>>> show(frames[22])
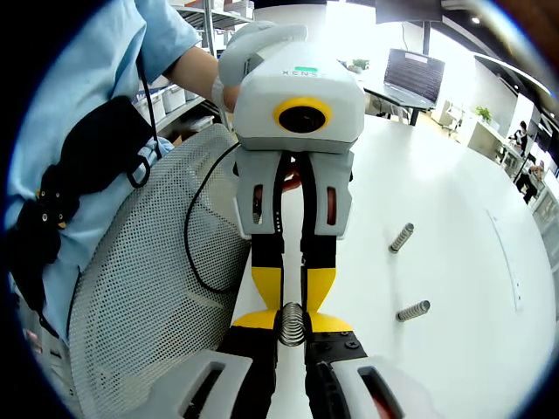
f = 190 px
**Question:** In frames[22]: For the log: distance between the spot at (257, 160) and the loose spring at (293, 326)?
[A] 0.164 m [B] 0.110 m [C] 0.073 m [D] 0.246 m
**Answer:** [B] 0.110 m

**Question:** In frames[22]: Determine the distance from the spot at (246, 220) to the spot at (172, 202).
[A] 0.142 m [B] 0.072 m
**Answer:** [A] 0.142 m

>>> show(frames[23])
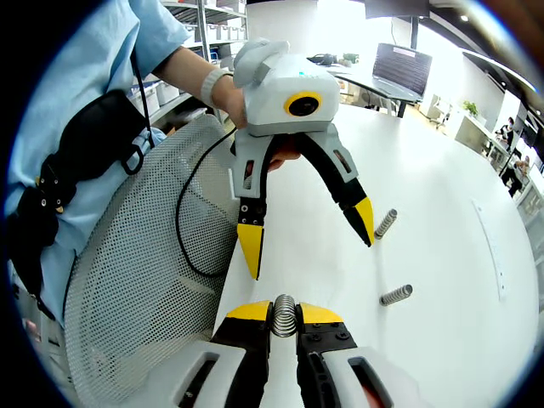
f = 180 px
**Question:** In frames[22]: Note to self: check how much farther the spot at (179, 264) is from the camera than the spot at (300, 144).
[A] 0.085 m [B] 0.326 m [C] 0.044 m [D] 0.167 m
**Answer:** [A] 0.085 m

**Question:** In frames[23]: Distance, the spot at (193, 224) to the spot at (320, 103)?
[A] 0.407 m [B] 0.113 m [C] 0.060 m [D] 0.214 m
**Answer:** [D] 0.214 m

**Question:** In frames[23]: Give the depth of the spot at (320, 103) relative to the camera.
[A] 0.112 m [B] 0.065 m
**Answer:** [A] 0.112 m

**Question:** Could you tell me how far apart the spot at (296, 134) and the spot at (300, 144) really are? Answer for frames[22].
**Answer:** 0.014 m.

